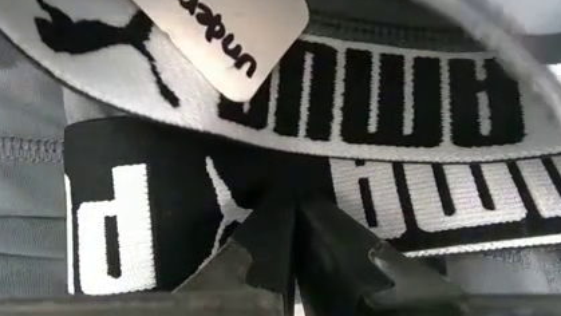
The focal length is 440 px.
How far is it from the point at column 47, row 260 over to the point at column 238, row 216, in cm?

roughly 5.0 centimeters

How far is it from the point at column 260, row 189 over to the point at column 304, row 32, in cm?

roughly 4.4 centimeters

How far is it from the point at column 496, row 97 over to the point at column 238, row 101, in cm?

roughly 7.0 centimeters

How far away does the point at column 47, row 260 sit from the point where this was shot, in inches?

roughly 4.2 inches

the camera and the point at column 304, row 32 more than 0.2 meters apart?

no

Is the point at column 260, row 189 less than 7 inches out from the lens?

yes

